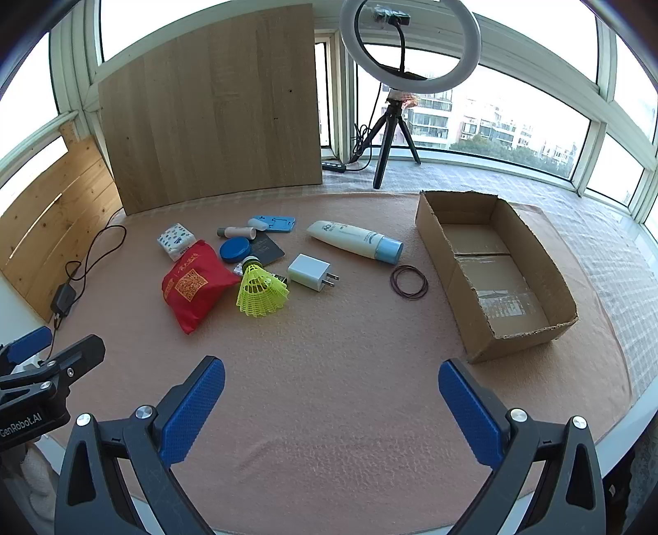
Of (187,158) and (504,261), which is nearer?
(504,261)

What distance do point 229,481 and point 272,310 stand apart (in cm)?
21.0

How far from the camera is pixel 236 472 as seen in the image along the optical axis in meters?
0.188

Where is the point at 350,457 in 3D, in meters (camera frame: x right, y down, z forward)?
(0.019, 0.163, 0.201)

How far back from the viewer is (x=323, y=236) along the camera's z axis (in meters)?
0.369

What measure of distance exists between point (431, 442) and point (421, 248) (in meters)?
0.272

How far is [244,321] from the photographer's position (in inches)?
11.94

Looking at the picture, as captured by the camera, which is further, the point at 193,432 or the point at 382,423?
the point at 382,423

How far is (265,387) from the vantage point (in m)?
0.250

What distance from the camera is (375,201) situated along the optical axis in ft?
1.490

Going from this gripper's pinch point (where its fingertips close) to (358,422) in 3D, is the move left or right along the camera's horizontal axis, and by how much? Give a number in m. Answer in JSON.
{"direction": "right", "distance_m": 0.026}

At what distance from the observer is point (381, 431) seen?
21.5 centimetres

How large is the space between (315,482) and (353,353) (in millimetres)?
145

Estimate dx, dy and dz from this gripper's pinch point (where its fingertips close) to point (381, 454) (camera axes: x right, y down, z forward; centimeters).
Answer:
(4.8, 12.4, 7.1)

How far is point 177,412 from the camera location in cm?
6.4

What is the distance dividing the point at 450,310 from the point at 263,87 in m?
0.501

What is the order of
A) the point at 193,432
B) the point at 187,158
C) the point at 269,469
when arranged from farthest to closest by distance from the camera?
the point at 187,158 → the point at 269,469 → the point at 193,432

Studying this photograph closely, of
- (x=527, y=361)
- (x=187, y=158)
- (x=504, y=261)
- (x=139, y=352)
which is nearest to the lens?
(x=527, y=361)

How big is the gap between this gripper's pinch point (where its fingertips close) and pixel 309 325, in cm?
17.0

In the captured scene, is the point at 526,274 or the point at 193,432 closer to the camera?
the point at 193,432

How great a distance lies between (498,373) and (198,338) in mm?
370

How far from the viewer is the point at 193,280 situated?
0.289 meters

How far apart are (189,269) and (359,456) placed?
0.975 feet

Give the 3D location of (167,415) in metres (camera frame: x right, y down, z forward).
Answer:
(-0.052, 0.042, 0.062)

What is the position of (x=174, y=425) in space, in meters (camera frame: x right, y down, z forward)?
(-0.050, 0.045, 0.061)

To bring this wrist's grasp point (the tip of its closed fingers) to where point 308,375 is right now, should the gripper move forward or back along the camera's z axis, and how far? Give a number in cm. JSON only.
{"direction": "forward", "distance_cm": 12.9}

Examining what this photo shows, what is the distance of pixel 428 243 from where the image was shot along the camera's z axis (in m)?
0.354
